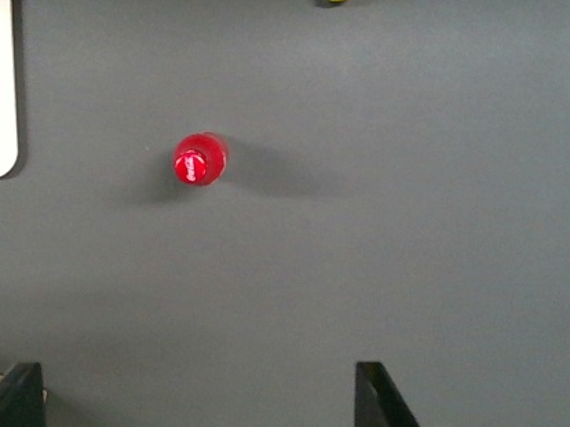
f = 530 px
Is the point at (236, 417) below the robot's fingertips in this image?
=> Yes.
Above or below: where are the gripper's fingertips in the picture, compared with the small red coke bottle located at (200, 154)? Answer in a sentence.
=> In the picture, the gripper's fingertips are below the small red coke bottle located at (200, 154).
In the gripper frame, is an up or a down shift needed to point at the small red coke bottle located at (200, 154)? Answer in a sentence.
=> To aim directly at the small red coke bottle located at (200, 154), the end effector must shift, in its own frame, up.
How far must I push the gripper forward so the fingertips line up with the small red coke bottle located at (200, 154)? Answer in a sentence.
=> Projected onto the approach axis, the distance from the fingertips to the small red coke bottle located at (200, 154) comes to 311 millimeters.
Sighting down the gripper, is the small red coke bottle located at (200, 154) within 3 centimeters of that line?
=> No.
